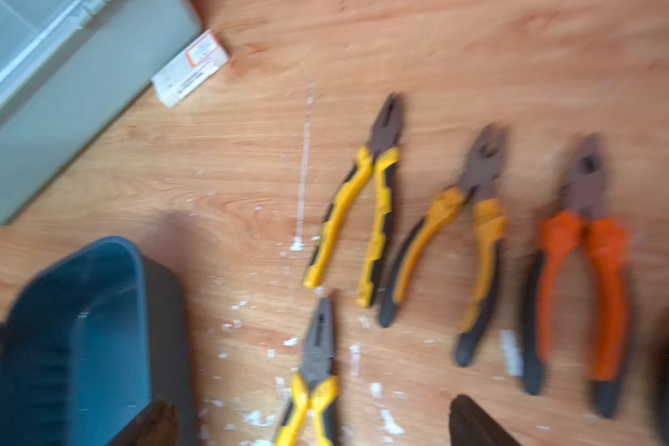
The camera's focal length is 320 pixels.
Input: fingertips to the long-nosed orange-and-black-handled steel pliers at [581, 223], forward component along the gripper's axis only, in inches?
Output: 4.9 in.
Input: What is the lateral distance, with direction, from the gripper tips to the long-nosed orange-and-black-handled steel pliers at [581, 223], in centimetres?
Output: Right 17.2 cm.
